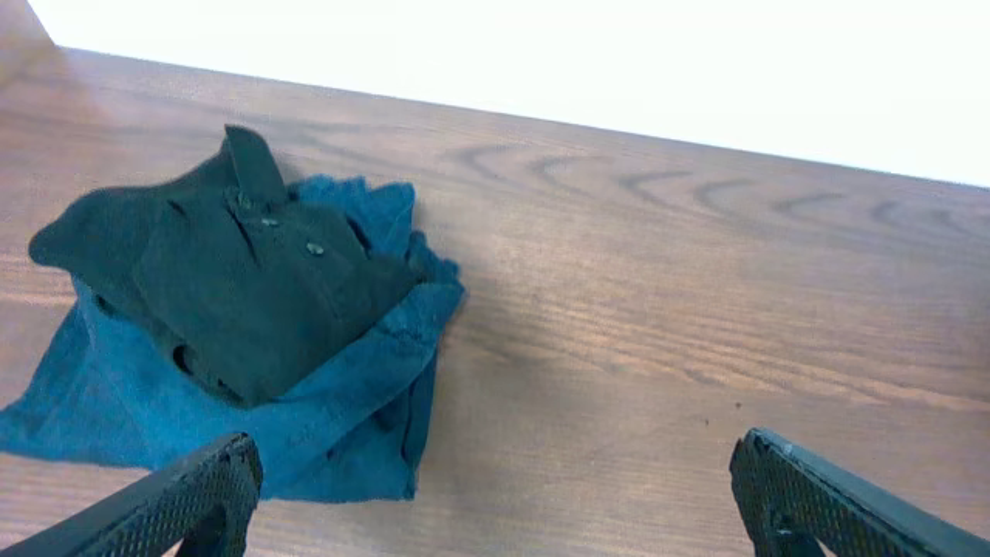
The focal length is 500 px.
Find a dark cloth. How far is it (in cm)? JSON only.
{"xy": [235, 268], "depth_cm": 31.3}
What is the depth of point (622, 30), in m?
0.552
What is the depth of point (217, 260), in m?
0.313
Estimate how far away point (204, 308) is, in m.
0.303
